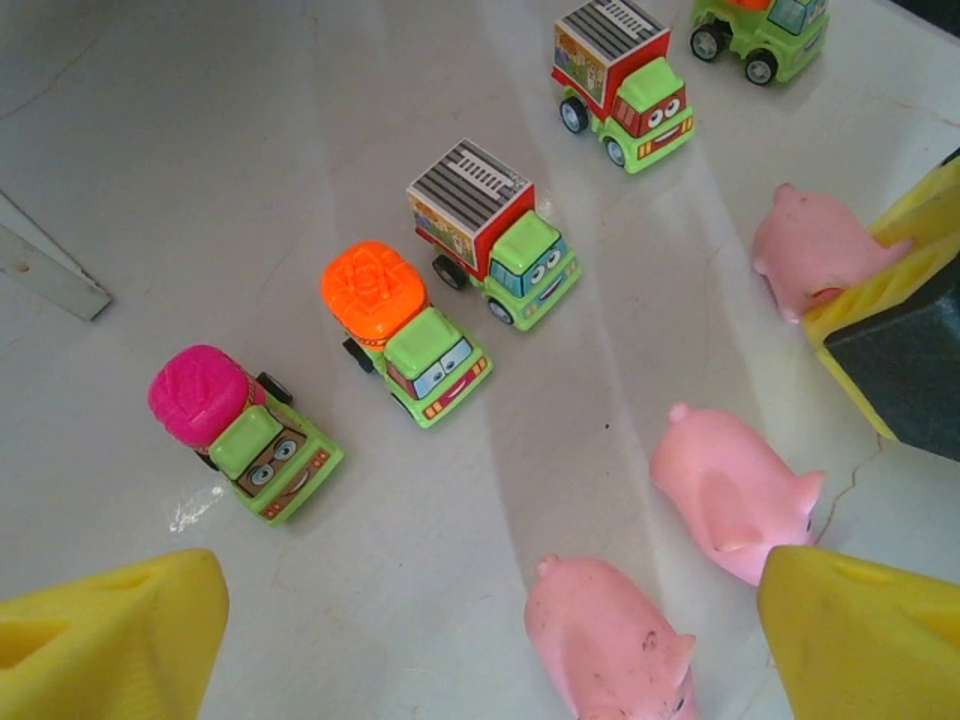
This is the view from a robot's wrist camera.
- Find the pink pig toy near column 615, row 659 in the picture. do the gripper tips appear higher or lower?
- higher
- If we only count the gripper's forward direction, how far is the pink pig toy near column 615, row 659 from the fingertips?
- 2 cm
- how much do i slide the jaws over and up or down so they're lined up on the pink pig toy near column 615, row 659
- right 3 cm, down 5 cm
